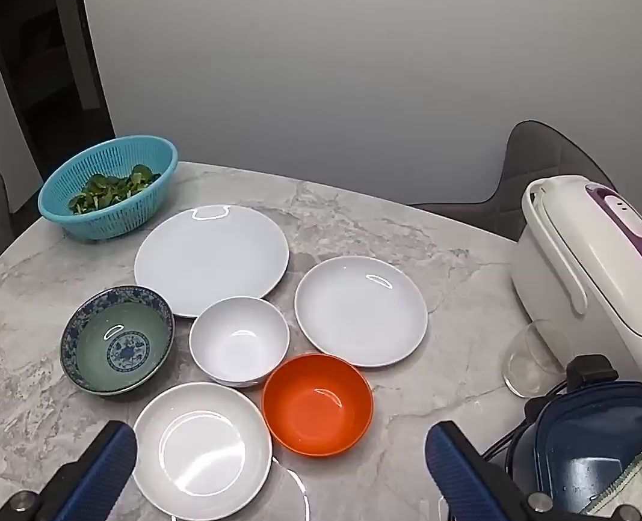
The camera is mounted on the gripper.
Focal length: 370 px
1. Which is farther out, the spot at pixel 480,323 or the spot at pixel 374,130?
spot at pixel 374,130
2. Work out how far the spot at pixel 87,360 is from the camera's viewpoint. In centimeters, please. No need to be exact.
37
3. The spot at pixel 118,205 is further than the spot at pixel 311,423 by how much (centimeters)? No need to be exact.
11
4. Find the depth of the spot at pixel 310,114. In centimeters, please. No need to be exact.
101
5. Quick one: depth of the spot at pixel 380,227 (centimeters)? No need to be exact.
60
6. Compute the norm of the vector from the spot at pixel 87,360 to the spot at pixel 310,114. In centimeters, please. No need to be exact.
87
